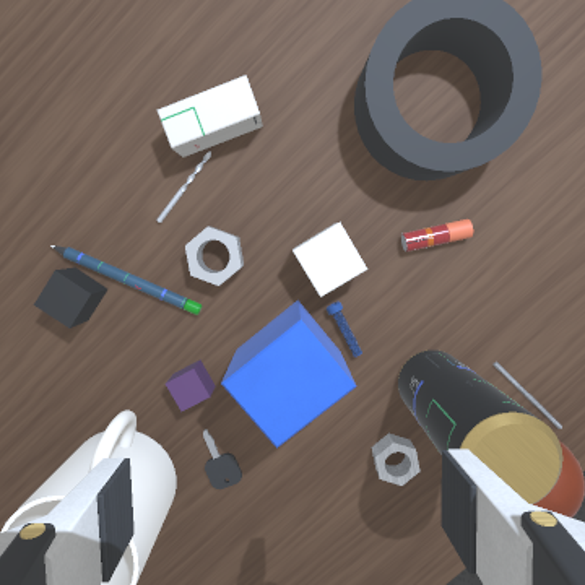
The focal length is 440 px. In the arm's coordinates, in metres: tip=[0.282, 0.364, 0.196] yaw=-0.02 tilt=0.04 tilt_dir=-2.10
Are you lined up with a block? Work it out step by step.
Block: at (288, 374)
Going straight down, the gripper lands at: (287, 361)
Gap right in the image ~ 0.001 m
Gap up in the image ~ -0.008 m
Image right, in the arm's axes = (cos(yaw), sin(yaw)) = (cos(-0.02), sin(-0.02)) = (1.000, -0.020)
Image up, in the arm's axes = (-sin(yaw), cos(yaw)) = (0.020, 1.000)
Move = gap right * image right + gap up * image up = 0.001 * (1.000, -0.020) + (-0.008) * (0.020, 1.000) = (0.001, -0.008) m
Goal = tip + move = (0.282, 0.364) + (0.001, -0.008) = (0.283, 0.356) m
Distance to move = sqrt(0.001**2 + (-0.008)**2) = 0.008 m
Lined up (within 0.02 m)? 0.008 < 0.02, so yes
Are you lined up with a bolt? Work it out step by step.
Bolt: at (343, 327)
Going straight down, the gripper lands at: (287, 361)
Gap right in the image ~ 0.044 m
Gap up in the image ~ 0.005 m
Image right, in the arm's axes = (cos(yaw), sin(yaw)) = (cos(-0.02), sin(-0.02)) = (1.000, -0.020)
Image up, in the arm's axes = (-sin(yaw), cos(yaw)) = (0.020, 1.000)
Move = gap right * image right + gap up * image up = 0.044 * (1.000, -0.020) + 0.005 * (0.020, 1.000) = (0.044, 0.004) m
Goal = tip + move = (0.282, 0.364) + (0.044, 0.004) = (0.326, 0.368) m
Distance to move = sqrt(0.044**2 + 0.004**2) = 0.044 m
Lined up (within 0.02 m)? 0.044 >= 0.02, so no
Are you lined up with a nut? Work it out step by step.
Nut: at (199, 260)
Going straight down, the gripper lands at: (287, 361)
Gap right in the image ~ -0.065 m
Gap up in the image ~ 0.059 m
Image right, in the arm's axes = (cos(yaw), sin(yaw)) = (cos(-0.02), sin(-0.02)) = (1.000, -0.020)
Image up, in the arm's axes = (-sin(yaw), cos(yaw)) = (0.020, 1.000)
Move = gap right * image right + gap up * image up = -0.065 * (1.000, -0.020) + 0.059 * (0.020, 1.000) = (-0.064, 0.060) m
Goal = tip + move = (0.282, 0.364) + (-0.064, 0.060) = (0.218, 0.424) m
Distance to move = sqrt((-0.064)**2 + 0.060**2) = 0.088 m
Lined up (within 0.02 m)? 0.088 >= 0.02, so no
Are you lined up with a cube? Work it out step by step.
Cube: at (330, 259)
Going straight down, the gripper lands at: (287, 361)
Gap right in the image ~ 0.032 m
Gap up in the image ~ 0.060 m
Image right, in the arm's axes = (cos(yaw), sin(yaw)) = (cos(-0.02), sin(-0.02)) = (1.000, -0.020)
Image up, in the arm's axes = (-sin(yaw), cos(yaw)) = (0.020, 1.000)
Move = gap right * image right + gap up * image up = 0.032 * (1.000, -0.020) + 0.060 * (0.020, 1.000) = (0.033, 0.059) m
Goal = tip + move = (0.282, 0.364) + (0.033, 0.059) = (0.315, 0.423) m
Distance to move = sqrt(0.033**2 + 0.059**2) = 0.068 m
Lined up (within 0.02 m)? 0.068 >= 0.02, so no
